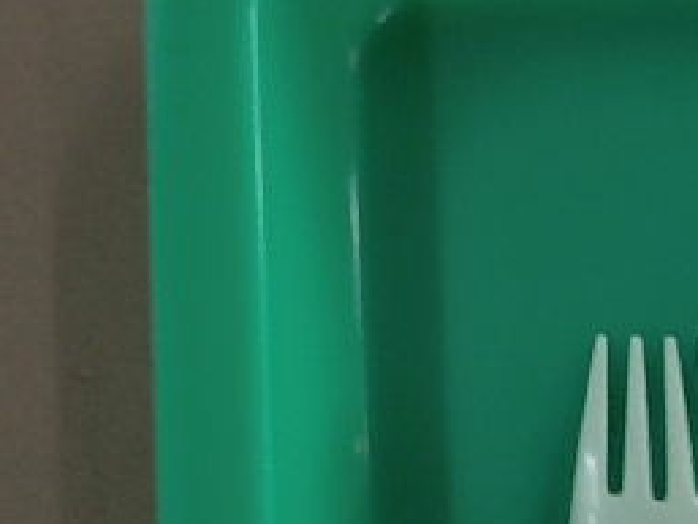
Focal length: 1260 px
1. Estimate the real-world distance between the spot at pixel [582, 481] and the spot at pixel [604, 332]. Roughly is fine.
0.02 meters
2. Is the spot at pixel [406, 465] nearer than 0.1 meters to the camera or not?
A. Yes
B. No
B
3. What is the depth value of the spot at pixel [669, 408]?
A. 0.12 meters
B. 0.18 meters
B
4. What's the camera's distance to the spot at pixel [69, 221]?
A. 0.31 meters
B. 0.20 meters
B
